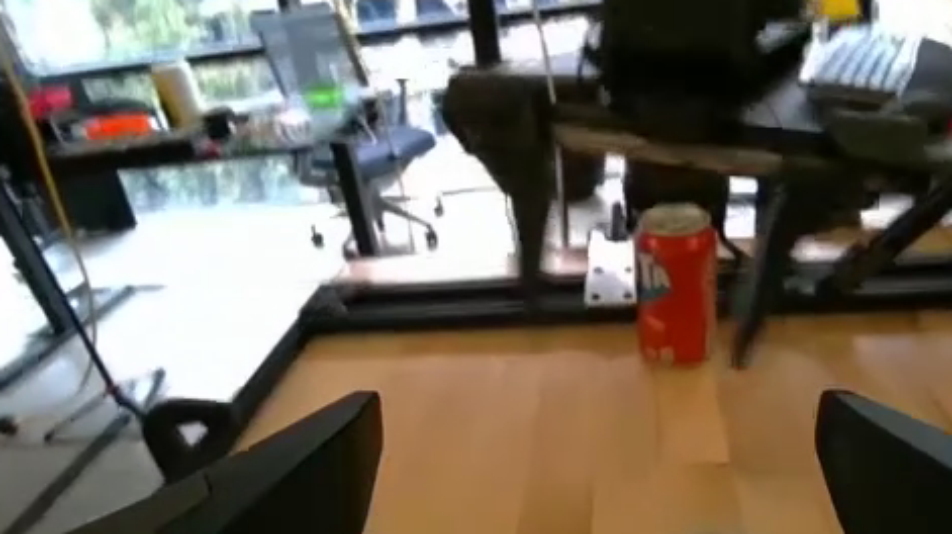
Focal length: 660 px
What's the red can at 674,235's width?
2.3 inches
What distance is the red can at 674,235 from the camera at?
19.2 inches
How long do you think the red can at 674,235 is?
5.1 inches
